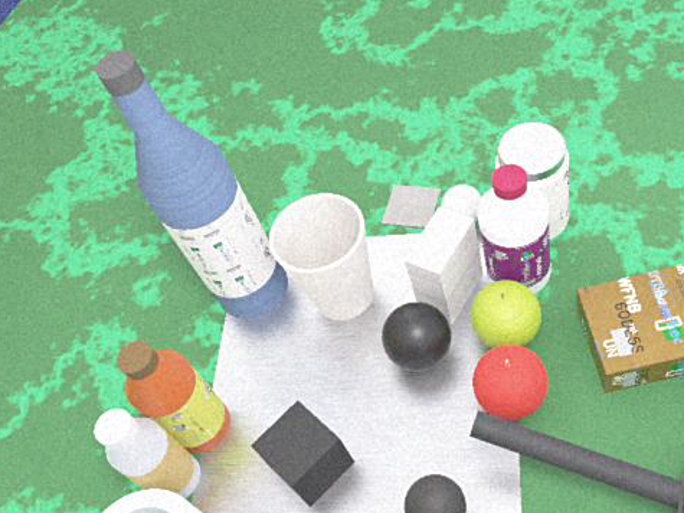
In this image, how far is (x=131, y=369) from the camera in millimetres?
654

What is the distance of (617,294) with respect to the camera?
0.697m

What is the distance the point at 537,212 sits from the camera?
0.684m

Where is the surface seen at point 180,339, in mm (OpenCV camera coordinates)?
(-164, 86, 834)

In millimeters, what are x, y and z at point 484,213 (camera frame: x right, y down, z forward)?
(126, -37, 698)

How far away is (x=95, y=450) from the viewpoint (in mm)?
782

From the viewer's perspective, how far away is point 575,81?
35.83 inches

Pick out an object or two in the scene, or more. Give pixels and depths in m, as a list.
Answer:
- box (683, 320): 0.666 m
- ball (416, 336): 0.698 m

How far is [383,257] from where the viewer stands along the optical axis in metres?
0.831

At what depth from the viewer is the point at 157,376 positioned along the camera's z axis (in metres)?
0.668

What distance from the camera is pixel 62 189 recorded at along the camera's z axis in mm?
1005
